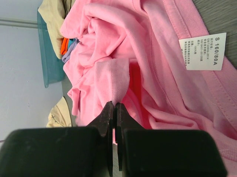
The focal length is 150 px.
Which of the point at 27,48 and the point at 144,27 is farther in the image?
the point at 27,48

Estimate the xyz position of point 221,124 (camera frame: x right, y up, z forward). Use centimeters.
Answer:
(8.0, -2.9, 11.2)

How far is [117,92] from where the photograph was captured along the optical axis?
0.15 meters

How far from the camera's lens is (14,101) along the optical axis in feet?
2.41

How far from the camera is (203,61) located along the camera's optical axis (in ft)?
0.43

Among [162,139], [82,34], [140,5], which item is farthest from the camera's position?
[82,34]

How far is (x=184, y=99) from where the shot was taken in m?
0.15

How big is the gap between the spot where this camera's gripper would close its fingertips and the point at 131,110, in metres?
0.03

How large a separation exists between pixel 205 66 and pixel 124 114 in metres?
0.09

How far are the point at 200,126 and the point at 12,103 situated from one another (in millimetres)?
859

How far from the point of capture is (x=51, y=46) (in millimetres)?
657

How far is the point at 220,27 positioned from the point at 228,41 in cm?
1.4

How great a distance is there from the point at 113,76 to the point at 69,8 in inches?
11.00

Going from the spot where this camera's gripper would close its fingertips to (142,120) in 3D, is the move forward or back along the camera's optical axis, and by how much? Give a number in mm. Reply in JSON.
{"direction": "forward", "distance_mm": 31}

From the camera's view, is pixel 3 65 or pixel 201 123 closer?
pixel 201 123

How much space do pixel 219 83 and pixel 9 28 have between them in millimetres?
933

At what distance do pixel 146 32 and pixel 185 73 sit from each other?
0.247 feet

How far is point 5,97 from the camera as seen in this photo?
2.352ft

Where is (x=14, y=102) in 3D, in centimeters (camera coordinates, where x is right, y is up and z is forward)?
(-53.6, -7.2, 73.4)

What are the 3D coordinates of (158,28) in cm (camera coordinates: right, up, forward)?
(4.2, 6.3, 15.3)

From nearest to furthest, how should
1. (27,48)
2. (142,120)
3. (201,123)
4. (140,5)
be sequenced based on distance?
(201,123), (140,5), (142,120), (27,48)

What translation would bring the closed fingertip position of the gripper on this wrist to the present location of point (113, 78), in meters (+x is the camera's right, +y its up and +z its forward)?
(-0.003, 0.029, 0.013)

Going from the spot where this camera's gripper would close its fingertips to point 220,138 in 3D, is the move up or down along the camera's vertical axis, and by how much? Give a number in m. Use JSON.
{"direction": "down", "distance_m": 0.021}

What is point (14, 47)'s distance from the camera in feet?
2.43

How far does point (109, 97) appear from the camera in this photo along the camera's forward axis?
0.534 feet

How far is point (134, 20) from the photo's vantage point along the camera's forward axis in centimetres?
17.5

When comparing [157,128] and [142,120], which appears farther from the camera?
[142,120]
